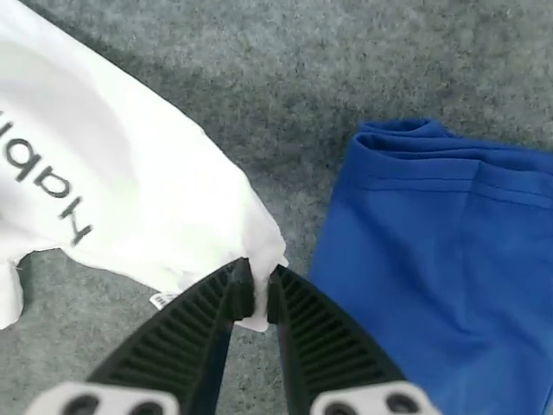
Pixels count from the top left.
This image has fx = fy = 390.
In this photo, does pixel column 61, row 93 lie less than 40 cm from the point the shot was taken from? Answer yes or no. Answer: Yes
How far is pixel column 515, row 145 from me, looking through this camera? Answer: 20.8 cm
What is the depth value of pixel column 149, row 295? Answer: 22.3 cm
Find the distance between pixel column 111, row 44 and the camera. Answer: 19.7 cm
